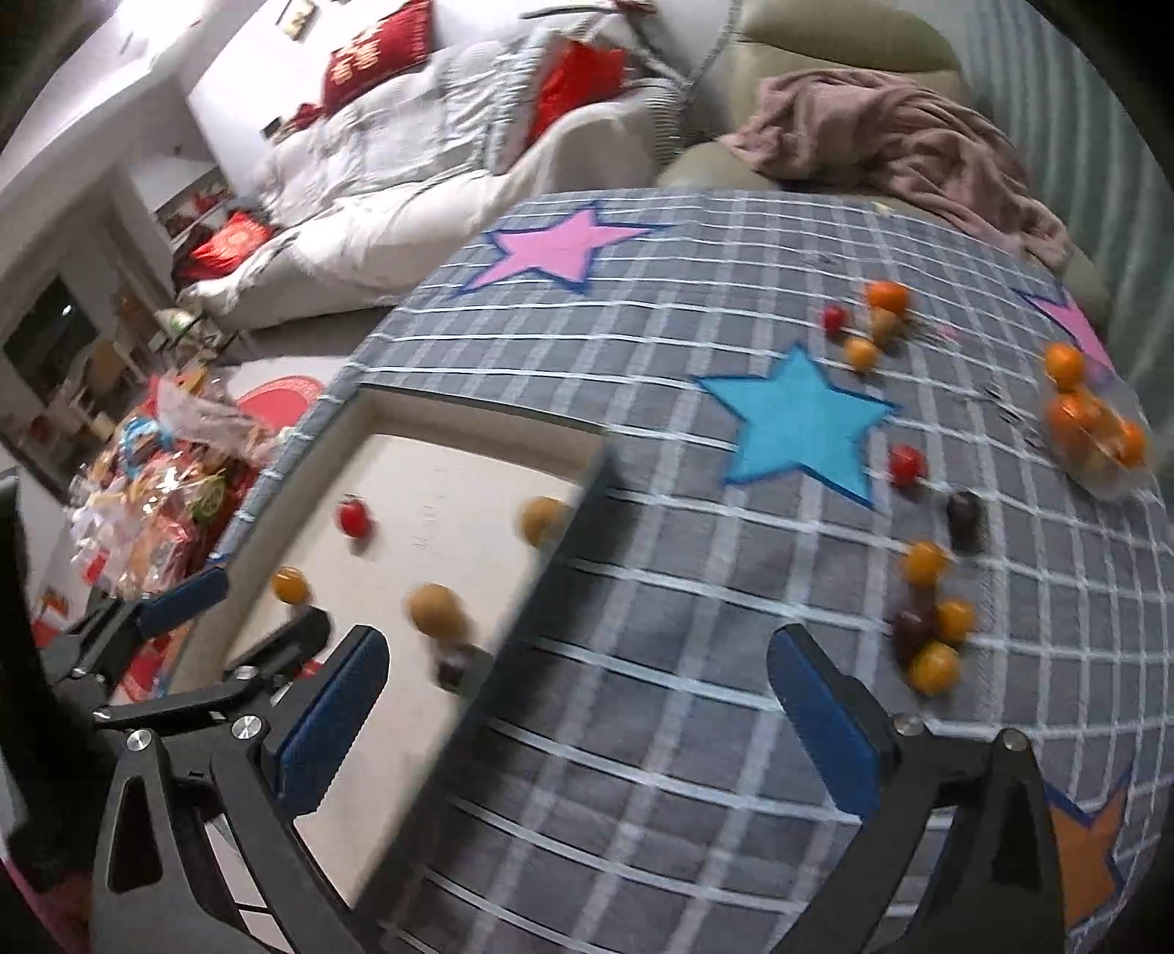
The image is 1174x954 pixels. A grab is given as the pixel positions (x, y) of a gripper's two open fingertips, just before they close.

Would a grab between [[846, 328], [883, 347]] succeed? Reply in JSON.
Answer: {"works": false, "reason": "finger_hits_object"}

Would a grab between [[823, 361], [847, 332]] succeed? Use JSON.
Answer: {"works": false, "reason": "finger_hits_object"}

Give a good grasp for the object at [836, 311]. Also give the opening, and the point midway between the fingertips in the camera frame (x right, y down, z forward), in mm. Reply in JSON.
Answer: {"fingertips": [[814, 318], [852, 336]], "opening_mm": 32, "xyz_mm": [180, -123, 263]}

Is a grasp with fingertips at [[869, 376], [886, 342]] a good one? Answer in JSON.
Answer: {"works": false, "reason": "blocked"}

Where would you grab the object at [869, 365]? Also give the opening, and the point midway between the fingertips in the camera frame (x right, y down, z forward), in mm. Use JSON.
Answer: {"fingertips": [[828, 350], [892, 377]], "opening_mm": 47, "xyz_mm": [183, -89, 239]}

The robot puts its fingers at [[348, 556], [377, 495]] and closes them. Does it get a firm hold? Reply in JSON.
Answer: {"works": true}

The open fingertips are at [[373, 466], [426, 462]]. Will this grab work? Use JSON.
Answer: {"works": false, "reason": "misses"}

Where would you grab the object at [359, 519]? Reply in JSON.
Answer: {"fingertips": [[339, 552], [382, 499]]}

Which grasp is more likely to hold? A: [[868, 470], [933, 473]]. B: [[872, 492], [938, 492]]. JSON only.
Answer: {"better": "A", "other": "slips"}

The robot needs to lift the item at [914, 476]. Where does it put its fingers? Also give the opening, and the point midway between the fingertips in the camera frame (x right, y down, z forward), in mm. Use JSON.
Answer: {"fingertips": [[871, 452], [930, 493]], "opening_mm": 41, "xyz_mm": [173, -16, 194]}

